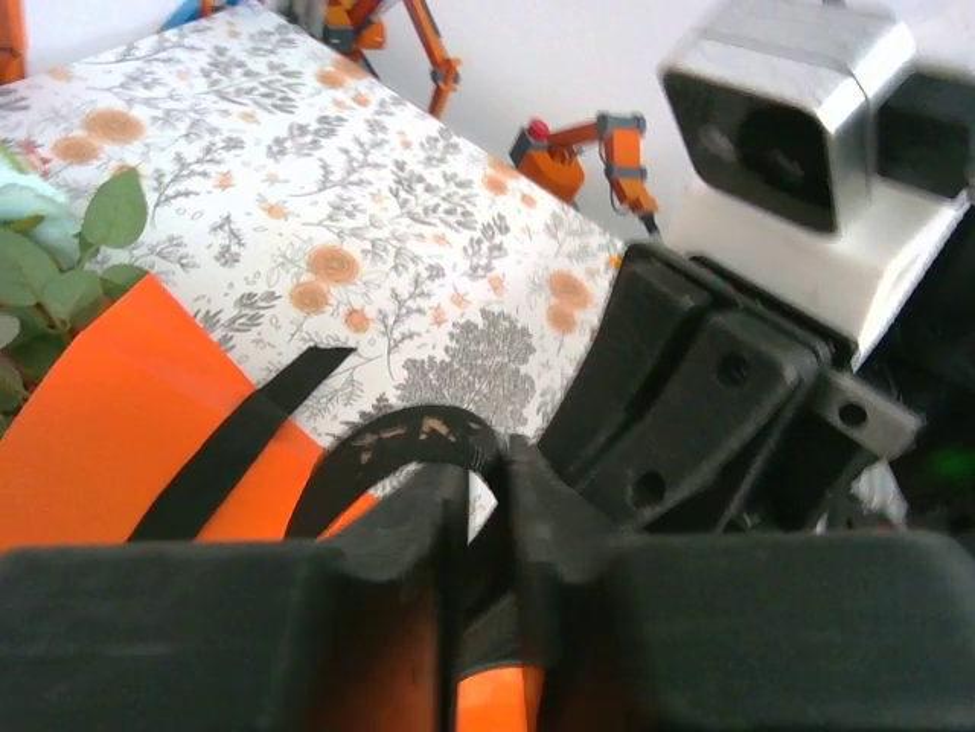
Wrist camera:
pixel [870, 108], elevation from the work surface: 32.3 cm.
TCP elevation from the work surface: 22.9 cm.
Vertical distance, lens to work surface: 35.1 cm.
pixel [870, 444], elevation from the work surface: 28.0 cm.
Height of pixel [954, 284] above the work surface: 29.2 cm.
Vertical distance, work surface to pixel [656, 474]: 25.0 cm.
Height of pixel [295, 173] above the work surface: 0.0 cm.
